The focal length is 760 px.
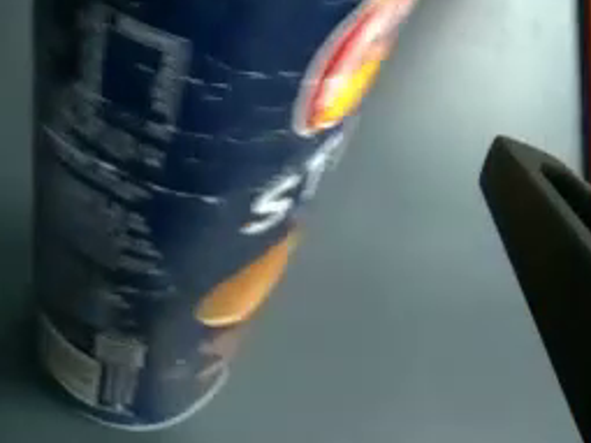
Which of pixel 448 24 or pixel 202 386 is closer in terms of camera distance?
pixel 202 386

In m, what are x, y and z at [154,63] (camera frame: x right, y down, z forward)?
(-0.022, -0.024, 0.116)

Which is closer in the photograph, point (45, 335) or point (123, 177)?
point (123, 177)

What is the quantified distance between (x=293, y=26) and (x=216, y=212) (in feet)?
0.151

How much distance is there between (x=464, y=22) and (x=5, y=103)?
9.11 inches

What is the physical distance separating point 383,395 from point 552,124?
0.165 metres

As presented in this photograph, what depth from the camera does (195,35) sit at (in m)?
0.110

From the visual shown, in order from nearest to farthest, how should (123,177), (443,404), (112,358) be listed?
(123,177)
(112,358)
(443,404)

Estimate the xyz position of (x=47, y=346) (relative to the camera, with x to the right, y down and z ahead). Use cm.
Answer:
(-7.2, 3.7, 21.2)

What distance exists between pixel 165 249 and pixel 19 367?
0.384 ft

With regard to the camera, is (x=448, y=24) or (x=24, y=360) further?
(x=448, y=24)

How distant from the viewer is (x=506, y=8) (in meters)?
0.415

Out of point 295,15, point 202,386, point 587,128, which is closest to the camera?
point 295,15

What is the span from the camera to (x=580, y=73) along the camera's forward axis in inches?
15.55

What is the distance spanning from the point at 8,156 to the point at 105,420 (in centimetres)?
11.8

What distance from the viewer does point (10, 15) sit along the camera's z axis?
33.4cm

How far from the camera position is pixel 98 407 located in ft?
0.731

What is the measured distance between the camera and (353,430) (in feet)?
0.858

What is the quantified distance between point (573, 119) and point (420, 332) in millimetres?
146

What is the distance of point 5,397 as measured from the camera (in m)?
0.236

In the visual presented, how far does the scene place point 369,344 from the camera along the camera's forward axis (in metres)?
0.281

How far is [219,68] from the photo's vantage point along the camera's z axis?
0.378ft

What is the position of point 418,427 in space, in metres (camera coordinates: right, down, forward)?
(0.039, 0.069, 0.268)
